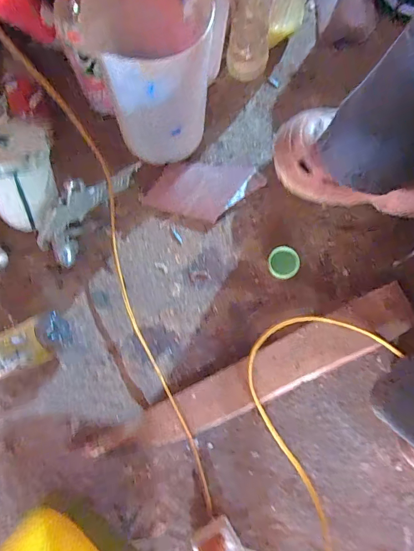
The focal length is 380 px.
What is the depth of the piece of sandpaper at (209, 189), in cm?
54.3
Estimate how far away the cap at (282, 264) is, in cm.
53.7
